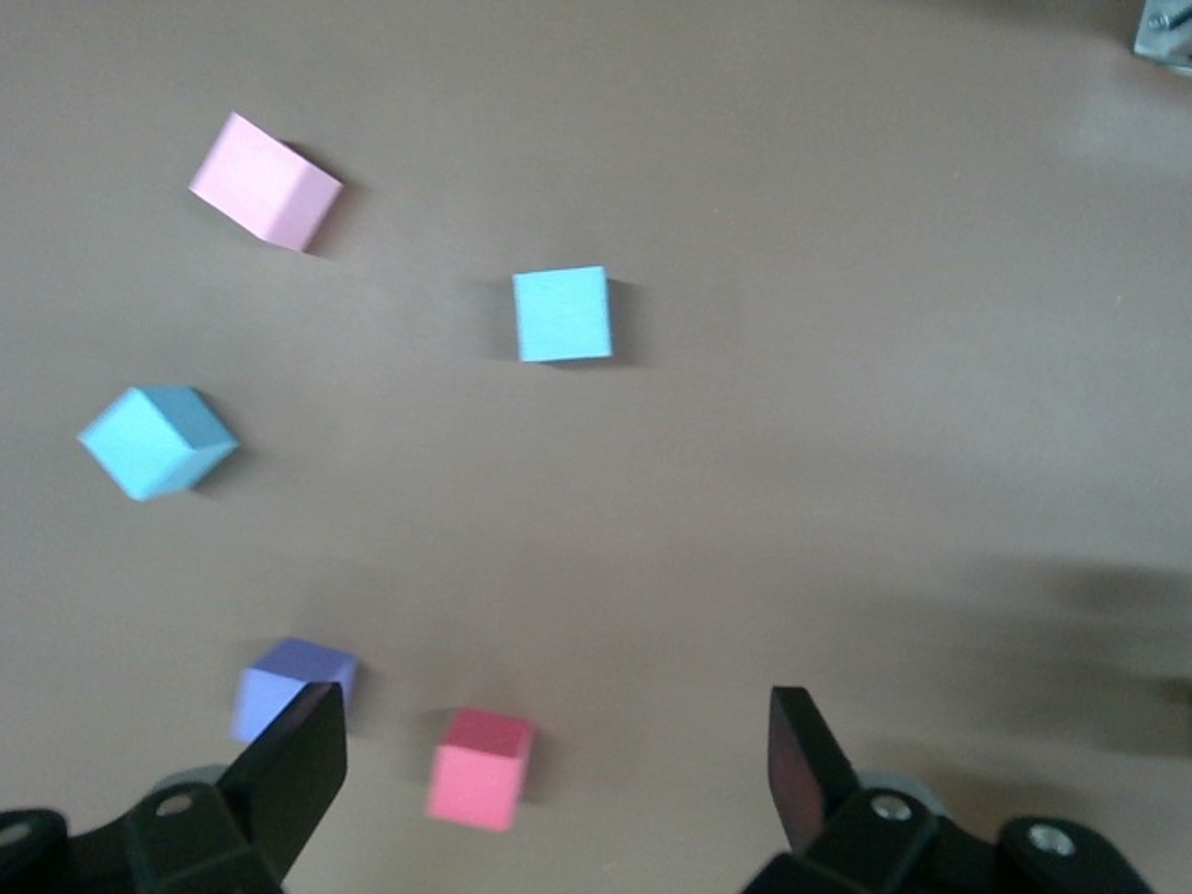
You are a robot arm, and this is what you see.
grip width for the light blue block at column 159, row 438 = 8 cm
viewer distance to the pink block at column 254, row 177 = 49 cm
